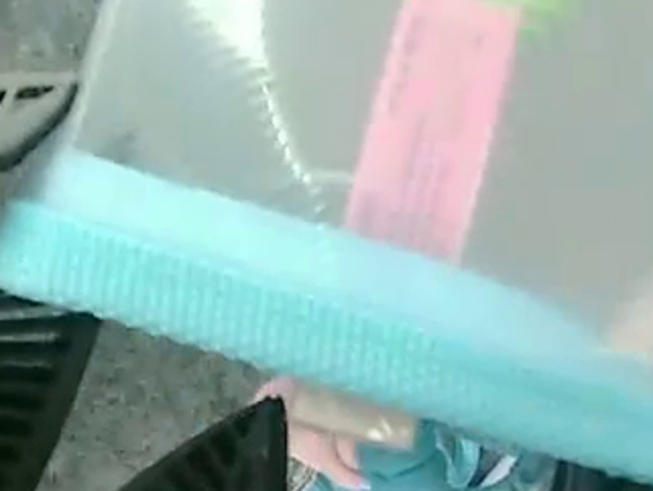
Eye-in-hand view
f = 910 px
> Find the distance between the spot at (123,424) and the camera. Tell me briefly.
The depth at the spot at (123,424) is 22.7 centimeters.
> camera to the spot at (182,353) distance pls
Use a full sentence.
Relative to the camera, the spot at (182,353) sits at a depth of 22.1 centimeters.
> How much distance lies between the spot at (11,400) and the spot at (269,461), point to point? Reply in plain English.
Straight-line distance, the spot at (11,400) to the spot at (269,461): 4.5 centimeters.
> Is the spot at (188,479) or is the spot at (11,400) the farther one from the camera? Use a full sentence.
Between the spot at (188,479) and the spot at (11,400), the object deeper in the scene is the spot at (11,400).
